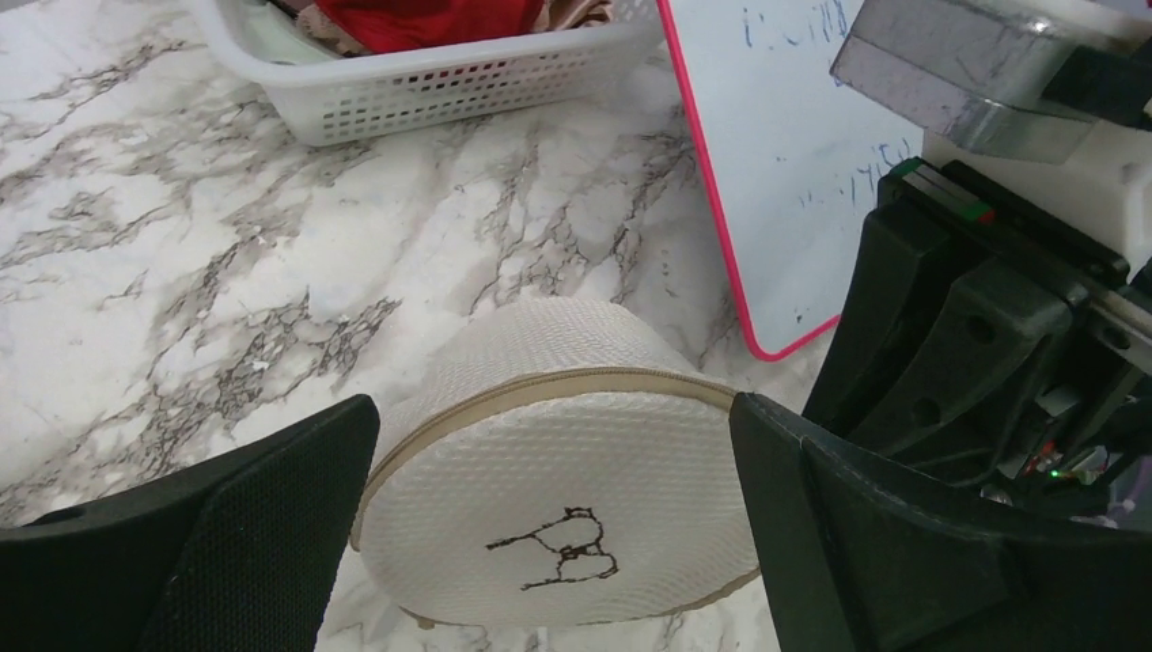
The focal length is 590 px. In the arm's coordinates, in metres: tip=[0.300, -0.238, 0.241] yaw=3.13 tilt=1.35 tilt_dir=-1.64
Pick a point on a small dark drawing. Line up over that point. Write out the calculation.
Small dark drawing: at (569, 537)
Spot straight below the gripper: (543, 419)
Gap right in the image ≈ 0.021 m
Gap up in the image ≈ -0.024 m
Image right, in the arm's axes = (cos(yaw), sin(yaw)) = (cos(3.13), sin(3.13)) = (-1.000, 0.012)
Image up, in the arm's axes = (-sin(yaw), cos(yaw)) = (-0.012, -1.000)
Move = gap right · image right + gap up · image up = 0.021 · (-1.000, 0.012) + (-0.024) · (-0.012, -1.000) = (-0.021, 0.024) m
Goal = tip + move = (0.300, -0.238) + (-0.021, 0.024) = (0.279, -0.214) m
Distance to move = √((-0.021)² + 0.024²) = 0.032 m
Lined up before moving (within 0.02 m)? 0.032 ≥ 0.02, so no
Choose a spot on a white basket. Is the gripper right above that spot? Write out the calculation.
White basket: at (370, 95)
Spot straight below the gripper: (543, 419)
Gap right in the image ≈ -0.086 m
Gap up in the image ≈ 0.249 m
Image right, in the arm's axes = (cos(yaw), sin(yaw)) = (cos(3.13), sin(3.13)) = (-1.000, 0.012)
Image up, in the arm's axes = (-sin(yaw), cos(yaw)) = (-0.012, -1.000)
Move = gap right · image right + gap up · image up = -0.086 · (-1.000, 0.012) + 0.249 · (-0.012, -1.000) = (0.083, -0.250) m
Goal = tip + move = (0.300, -0.238) + (0.083, -0.250) = (0.383, -0.488) m
Distance to move = √(0.083² + (-0.250)²) = 0.263 m
Lined up (within 0.02 m)? 0.263 ≥ 0.02, so no
